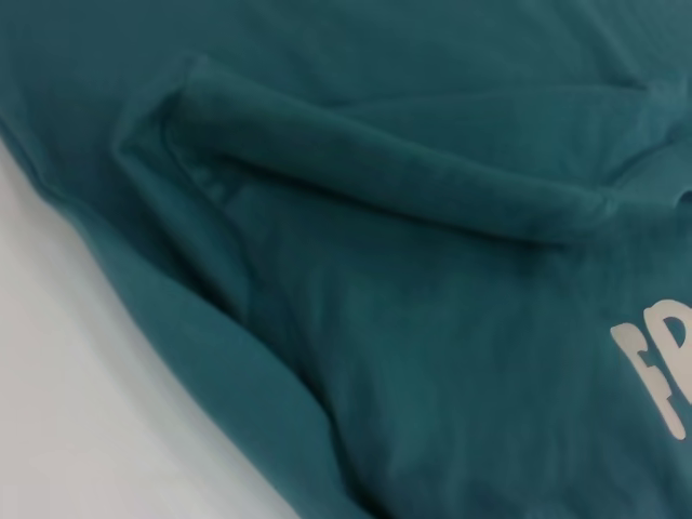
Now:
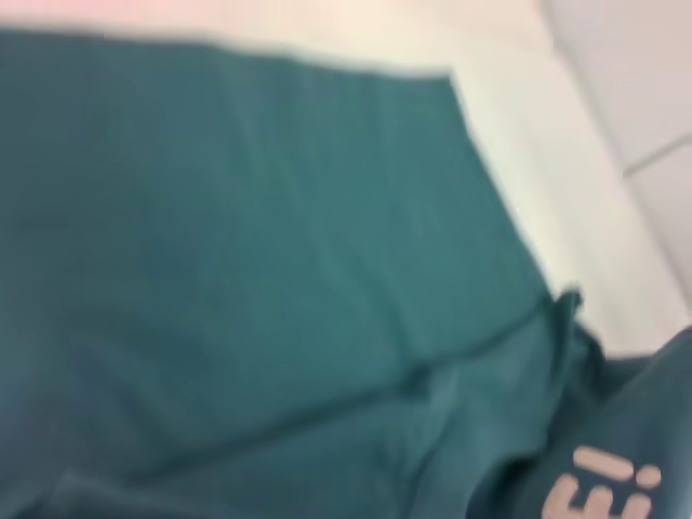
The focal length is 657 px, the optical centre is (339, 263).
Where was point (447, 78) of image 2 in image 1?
out of view
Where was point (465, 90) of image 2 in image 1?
out of view
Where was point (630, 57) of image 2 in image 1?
out of view
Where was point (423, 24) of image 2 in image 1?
out of view
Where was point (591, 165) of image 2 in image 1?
out of view
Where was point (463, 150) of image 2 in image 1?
out of view
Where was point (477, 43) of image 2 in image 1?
out of view
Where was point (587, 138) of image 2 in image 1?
out of view
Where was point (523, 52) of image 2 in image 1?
out of view
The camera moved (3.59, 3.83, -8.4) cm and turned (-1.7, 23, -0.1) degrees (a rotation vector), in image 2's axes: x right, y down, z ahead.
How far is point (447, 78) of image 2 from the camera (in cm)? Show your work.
Same point in image 1: out of view, so can't triangulate
Estimated depth ≈ 62.5 cm
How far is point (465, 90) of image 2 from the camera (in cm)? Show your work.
Same point in image 1: out of view, so can't triangulate
Estimated depth ≈ 64.7 cm
